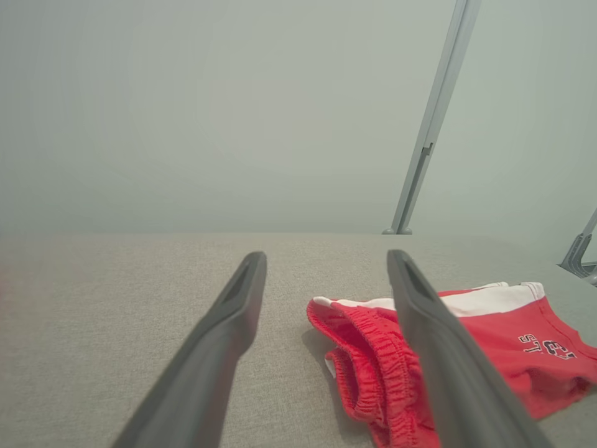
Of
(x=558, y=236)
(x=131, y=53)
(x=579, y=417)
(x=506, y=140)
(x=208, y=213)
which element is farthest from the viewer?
(x=558, y=236)

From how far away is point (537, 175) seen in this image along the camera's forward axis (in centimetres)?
93.4

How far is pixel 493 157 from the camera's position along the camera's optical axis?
858mm

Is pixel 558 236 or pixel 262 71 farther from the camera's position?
pixel 558 236

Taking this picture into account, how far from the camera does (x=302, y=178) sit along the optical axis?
0.749m

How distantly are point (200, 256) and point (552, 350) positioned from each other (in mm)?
396

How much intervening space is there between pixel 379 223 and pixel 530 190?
56.9 centimetres

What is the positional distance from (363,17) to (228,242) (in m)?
0.539

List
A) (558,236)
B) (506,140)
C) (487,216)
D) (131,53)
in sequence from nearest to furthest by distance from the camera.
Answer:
(131,53) → (506,140) → (487,216) → (558,236)

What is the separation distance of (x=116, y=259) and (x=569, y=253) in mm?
1589

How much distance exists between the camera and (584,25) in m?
0.730

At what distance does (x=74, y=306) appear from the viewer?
27.5 cm

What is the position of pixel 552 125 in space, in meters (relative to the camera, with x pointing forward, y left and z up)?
(0.855, -0.772, 0.304)

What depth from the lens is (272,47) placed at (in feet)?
2.017

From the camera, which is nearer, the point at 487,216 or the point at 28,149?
the point at 28,149

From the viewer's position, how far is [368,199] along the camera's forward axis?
0.822 metres

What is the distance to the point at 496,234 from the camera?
101.2cm

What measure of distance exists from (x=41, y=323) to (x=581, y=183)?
146.5 centimetres

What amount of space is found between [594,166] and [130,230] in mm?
1474

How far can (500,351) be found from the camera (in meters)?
0.253

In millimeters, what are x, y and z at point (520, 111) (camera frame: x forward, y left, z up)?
(809, -627, 323)

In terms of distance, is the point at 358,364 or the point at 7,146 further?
the point at 7,146

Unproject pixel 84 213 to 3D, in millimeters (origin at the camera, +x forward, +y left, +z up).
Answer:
(666, 436, 20)
